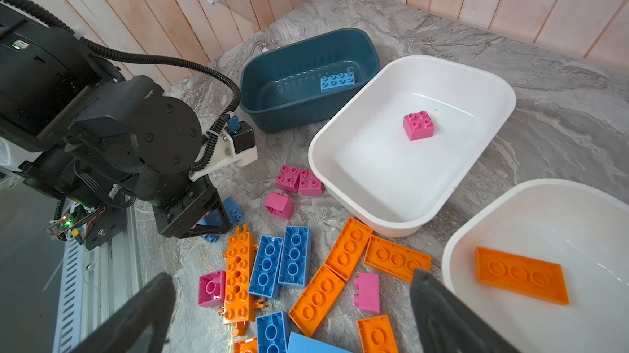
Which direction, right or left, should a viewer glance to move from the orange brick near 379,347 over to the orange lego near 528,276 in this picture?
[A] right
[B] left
[A]
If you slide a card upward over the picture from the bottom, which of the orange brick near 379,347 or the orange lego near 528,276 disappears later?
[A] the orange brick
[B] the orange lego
[B]
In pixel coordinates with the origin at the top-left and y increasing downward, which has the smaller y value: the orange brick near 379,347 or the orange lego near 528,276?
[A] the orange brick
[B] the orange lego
[B]
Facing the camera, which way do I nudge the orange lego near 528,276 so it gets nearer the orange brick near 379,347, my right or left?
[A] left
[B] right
[B]
